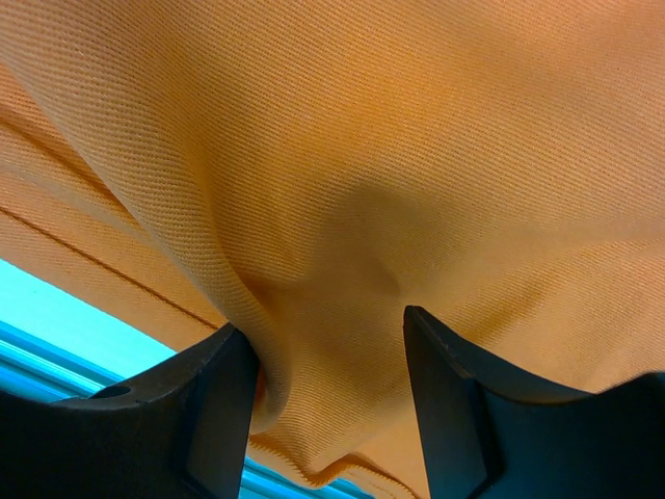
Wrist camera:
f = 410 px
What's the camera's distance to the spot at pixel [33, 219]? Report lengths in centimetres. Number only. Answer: 12.9
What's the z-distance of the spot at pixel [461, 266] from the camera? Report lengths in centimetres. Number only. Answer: 14.7
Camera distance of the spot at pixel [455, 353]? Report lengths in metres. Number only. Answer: 0.096
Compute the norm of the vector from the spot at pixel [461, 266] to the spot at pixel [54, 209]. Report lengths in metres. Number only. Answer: 0.137
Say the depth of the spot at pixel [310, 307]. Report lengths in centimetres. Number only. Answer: 14.9
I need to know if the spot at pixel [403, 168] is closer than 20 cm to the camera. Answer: yes
